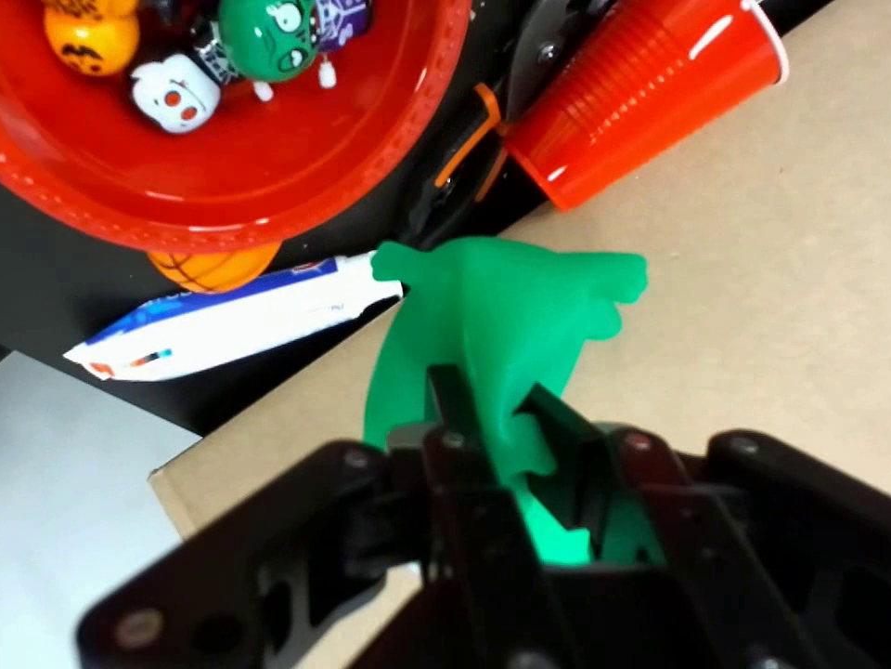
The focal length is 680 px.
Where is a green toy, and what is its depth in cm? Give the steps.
Position in the image: (264, 31)
Edges: (222, 41), (317, 41)
Size in pixels = 317 - 222 = 95 px
Physical size ≈ 3.4 cm
Depth = focal length × physical size / size in pixels = 680 × 3.4 / 95 = 24.3 cm
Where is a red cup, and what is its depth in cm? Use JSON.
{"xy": [676, 57], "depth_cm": 28.6}
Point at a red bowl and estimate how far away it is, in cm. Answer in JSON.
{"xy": [218, 189], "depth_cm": 26.1}
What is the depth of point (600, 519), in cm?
10.4
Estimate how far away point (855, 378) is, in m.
0.30
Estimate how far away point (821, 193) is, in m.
0.32
